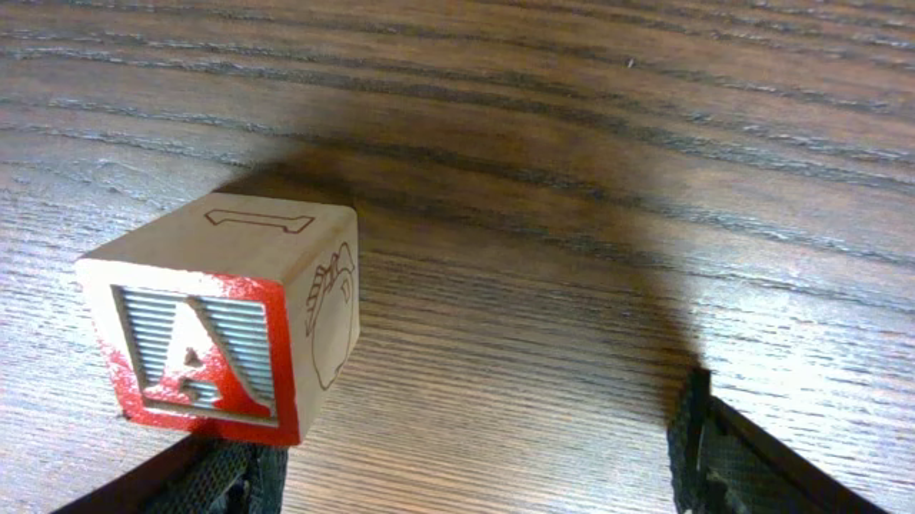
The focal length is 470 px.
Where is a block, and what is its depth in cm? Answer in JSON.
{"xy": [220, 290], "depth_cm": 6.1}
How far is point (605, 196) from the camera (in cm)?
8.1
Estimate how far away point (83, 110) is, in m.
0.085
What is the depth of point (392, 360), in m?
0.101
